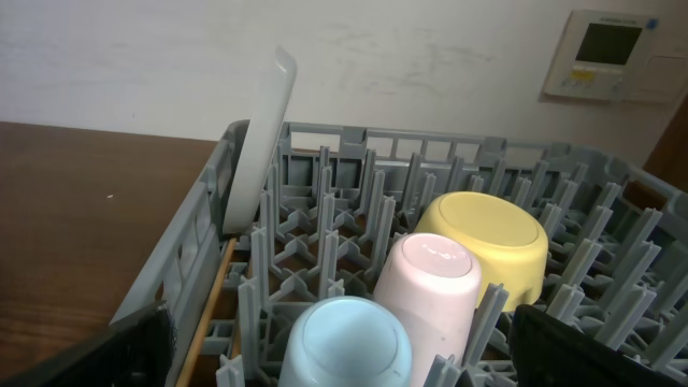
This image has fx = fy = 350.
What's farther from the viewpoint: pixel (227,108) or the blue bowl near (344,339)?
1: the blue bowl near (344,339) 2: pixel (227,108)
2: pixel (227,108)
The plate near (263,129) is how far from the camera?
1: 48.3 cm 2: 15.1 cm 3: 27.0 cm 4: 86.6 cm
3: 27.0 cm
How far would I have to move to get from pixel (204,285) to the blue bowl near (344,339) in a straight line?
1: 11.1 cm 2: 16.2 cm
2: 16.2 cm
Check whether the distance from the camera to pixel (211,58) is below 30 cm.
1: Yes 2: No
2: No
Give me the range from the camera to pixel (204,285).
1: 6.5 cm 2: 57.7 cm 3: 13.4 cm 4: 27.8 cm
4: 27.8 cm
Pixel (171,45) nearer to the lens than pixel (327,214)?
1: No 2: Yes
1: No
